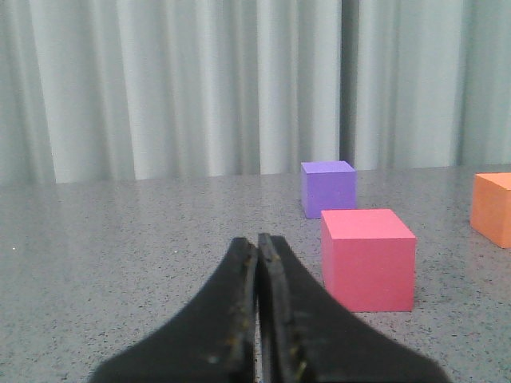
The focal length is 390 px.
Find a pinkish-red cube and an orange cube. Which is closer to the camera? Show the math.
Pinkish-red cube: at (368, 245), depth ~ 28.7 cm
Orange cube: at (490, 219), depth ~ 41.3 cm
Depths: 28.7 < 41.3
Closer: pinkish-red cube
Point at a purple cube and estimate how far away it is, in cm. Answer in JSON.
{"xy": [329, 183], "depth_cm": 48.3}
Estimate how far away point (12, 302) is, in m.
0.34
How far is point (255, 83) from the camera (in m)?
0.71
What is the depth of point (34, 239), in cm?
46.9
